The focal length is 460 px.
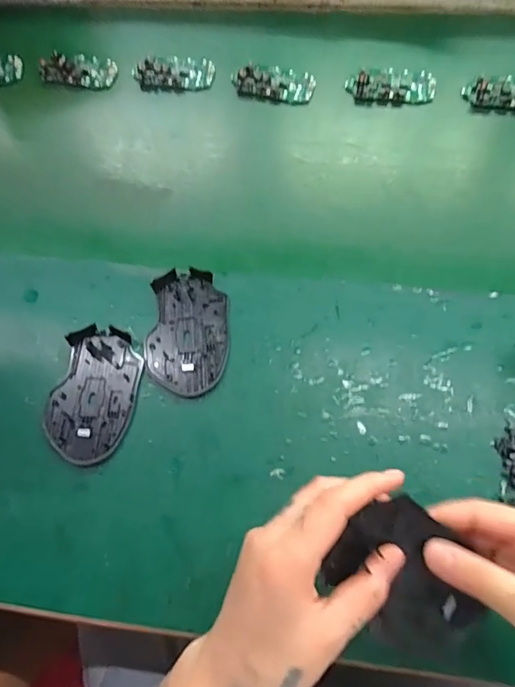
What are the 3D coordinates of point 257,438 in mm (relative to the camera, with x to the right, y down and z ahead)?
(0, 79, 377)

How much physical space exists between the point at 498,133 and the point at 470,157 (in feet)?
0.164

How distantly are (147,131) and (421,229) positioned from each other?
1.060 feet

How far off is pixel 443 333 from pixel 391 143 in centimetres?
22.7

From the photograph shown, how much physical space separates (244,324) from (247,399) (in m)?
0.070

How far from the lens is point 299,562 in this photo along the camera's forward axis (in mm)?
235

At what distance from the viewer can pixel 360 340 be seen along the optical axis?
0.402 meters

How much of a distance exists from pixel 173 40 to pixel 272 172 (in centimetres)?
25.1

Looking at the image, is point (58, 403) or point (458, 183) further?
point (458, 183)

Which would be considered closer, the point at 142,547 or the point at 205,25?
the point at 142,547

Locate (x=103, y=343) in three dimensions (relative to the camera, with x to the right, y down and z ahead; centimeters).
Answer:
(-13.9, 0.0, 41.2)

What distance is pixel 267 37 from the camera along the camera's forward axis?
0.585 m

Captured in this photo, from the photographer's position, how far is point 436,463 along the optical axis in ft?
1.192

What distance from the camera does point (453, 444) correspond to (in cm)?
36.5

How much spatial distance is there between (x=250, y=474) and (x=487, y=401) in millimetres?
204

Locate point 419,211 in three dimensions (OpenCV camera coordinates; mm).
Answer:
(161, -131, 453)

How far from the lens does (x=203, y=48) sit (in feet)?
1.869

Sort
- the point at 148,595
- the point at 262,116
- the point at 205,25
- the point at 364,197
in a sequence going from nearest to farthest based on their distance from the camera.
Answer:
the point at 148,595 < the point at 364,197 < the point at 262,116 < the point at 205,25

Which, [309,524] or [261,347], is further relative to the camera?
[261,347]

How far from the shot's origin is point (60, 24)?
602 mm

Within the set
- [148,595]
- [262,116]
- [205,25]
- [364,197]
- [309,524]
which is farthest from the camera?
[205,25]

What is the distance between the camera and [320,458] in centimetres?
37.1

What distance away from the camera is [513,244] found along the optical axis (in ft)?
1.446
